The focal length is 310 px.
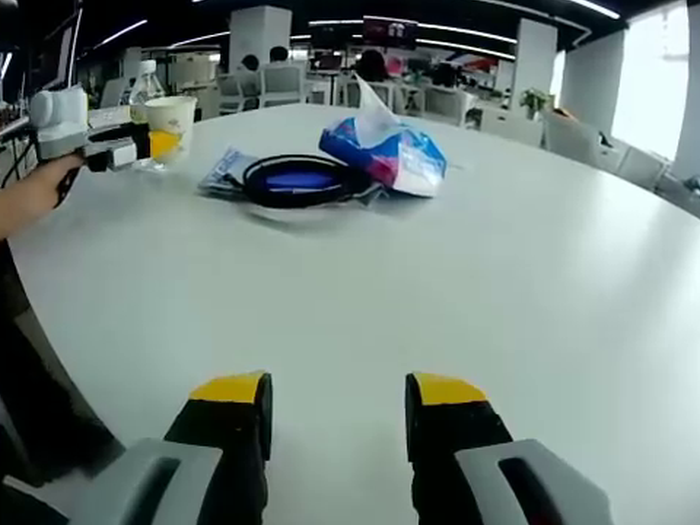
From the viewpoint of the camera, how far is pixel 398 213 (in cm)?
33.3

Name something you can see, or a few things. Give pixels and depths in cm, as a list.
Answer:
- white table (495, 277): 24.9 cm
- cup (171, 124): 31.2 cm

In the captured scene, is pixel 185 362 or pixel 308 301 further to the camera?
pixel 308 301

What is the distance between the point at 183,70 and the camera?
4.217 meters

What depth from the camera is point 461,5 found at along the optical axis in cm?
397.0

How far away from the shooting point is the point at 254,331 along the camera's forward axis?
180mm

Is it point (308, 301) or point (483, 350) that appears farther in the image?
point (308, 301)

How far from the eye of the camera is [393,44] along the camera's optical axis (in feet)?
9.797

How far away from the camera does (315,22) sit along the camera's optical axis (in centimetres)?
447.0

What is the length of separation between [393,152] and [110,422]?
0.334 metres

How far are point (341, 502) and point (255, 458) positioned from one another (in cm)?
6.5

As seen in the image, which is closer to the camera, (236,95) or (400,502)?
(400,502)

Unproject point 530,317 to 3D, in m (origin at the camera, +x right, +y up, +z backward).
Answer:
(0.140, -0.044, -0.209)

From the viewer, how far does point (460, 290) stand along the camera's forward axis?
9.08 inches

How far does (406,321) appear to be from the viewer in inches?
7.89

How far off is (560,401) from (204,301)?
244 millimetres

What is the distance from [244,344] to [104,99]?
2977 mm

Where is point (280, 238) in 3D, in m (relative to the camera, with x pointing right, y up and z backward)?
(-0.062, 0.021, -0.271)
